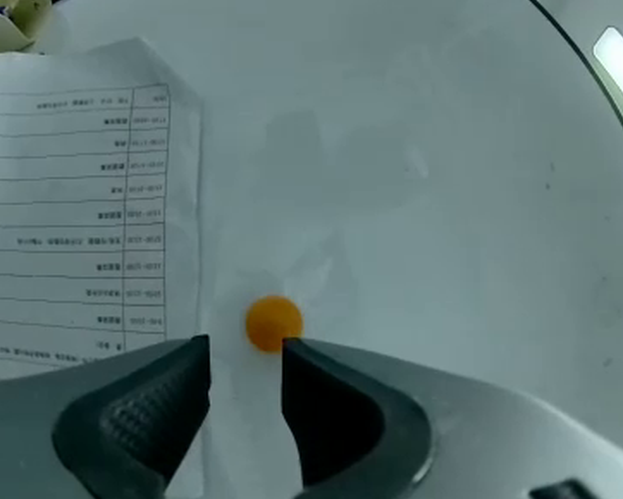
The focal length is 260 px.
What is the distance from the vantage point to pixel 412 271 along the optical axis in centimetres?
16.0

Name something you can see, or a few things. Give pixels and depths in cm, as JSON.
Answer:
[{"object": "magnet", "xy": [274, 320], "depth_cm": 13.6}]

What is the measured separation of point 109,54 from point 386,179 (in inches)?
10.76

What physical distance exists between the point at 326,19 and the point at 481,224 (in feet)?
0.70

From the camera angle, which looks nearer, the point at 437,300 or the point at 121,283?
the point at 121,283

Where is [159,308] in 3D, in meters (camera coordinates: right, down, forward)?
(-0.084, 0.037, 0.131)

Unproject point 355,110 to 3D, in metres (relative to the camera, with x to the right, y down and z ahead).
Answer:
(0.035, -0.097, 0.173)

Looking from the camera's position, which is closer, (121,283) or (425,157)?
(121,283)

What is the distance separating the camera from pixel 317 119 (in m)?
0.17

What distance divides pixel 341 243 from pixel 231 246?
0.06m

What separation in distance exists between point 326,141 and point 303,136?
0.01 metres

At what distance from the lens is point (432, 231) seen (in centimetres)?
16.7

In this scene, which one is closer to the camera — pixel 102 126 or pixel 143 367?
pixel 143 367

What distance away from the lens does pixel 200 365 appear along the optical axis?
0.10 meters

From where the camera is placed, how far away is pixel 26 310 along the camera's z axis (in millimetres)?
113

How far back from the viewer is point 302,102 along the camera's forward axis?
0.17 metres

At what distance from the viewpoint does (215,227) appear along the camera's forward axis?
0.14 m

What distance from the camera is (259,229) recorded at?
148mm
